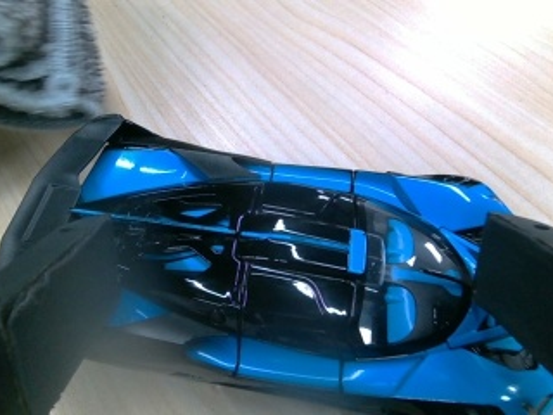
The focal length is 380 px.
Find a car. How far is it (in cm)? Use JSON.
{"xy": [296, 267], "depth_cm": 8.9}
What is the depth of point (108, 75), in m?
0.17
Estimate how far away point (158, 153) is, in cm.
11.3
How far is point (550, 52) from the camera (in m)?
0.17
